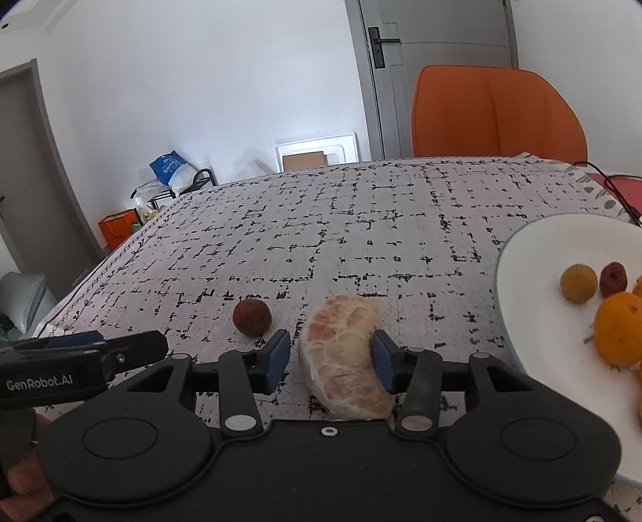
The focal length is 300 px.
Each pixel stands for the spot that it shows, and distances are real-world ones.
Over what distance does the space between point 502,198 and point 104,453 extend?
349 mm

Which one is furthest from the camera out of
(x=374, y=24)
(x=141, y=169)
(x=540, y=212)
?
(x=141, y=169)

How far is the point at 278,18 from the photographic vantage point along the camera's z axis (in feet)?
3.835

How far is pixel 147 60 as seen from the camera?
131.4 cm

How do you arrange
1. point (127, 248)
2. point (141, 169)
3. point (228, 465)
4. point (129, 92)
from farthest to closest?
point (141, 169), point (129, 92), point (127, 248), point (228, 465)

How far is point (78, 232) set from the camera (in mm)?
1903

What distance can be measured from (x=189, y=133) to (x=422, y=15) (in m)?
1.526

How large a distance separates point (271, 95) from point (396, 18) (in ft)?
2.633

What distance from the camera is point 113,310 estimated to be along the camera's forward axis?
240 millimetres

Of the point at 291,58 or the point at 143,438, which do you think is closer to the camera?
the point at 143,438

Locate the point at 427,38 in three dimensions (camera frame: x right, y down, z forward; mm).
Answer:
(493, -1148, 1133)

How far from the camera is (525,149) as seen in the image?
0.577 meters

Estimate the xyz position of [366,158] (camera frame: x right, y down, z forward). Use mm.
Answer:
(204, -602, 1593)

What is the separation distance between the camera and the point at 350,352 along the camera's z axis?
12.1cm

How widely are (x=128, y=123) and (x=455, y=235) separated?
7.414 ft

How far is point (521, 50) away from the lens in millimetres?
994

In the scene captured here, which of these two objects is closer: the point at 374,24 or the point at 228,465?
the point at 228,465

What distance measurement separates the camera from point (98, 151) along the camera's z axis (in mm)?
1712

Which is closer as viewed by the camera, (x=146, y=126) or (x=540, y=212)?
(x=540, y=212)

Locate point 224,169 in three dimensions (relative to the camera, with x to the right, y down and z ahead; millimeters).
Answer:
(-673, -611, 1755)

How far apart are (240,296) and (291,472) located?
19.3cm

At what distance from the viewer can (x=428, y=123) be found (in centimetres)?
54.7

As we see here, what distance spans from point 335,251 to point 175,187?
170.6cm
